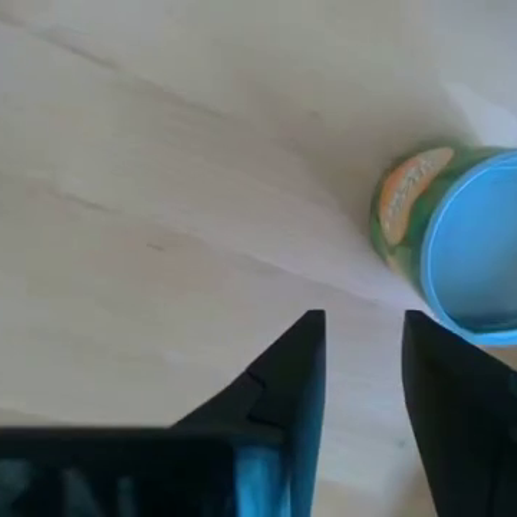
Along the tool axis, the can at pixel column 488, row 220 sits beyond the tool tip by 2 inches.
